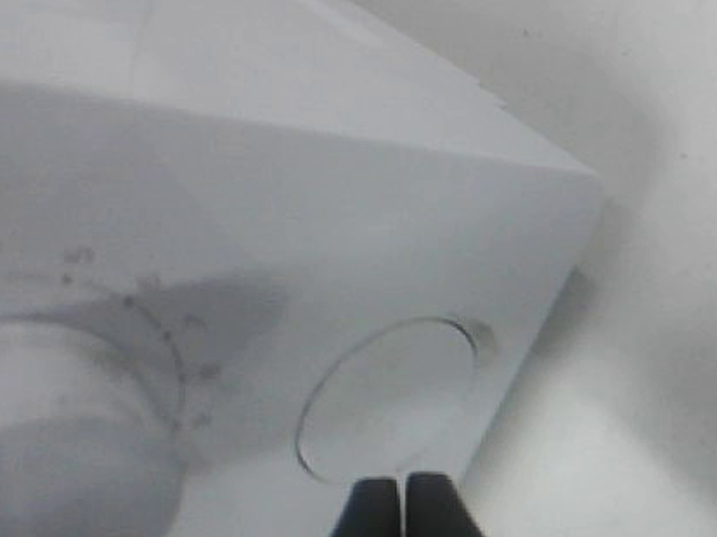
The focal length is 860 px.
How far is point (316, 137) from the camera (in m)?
0.107
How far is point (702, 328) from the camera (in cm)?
14.9
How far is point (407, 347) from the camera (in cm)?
13.6
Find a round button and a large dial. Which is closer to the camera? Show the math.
Round button: pixel (387, 399), depth ≈ 14.1 cm
Large dial: pixel (2, 468), depth ≈ 9.0 cm
Depths: 9.0 < 14.1
Closer to the camera: large dial
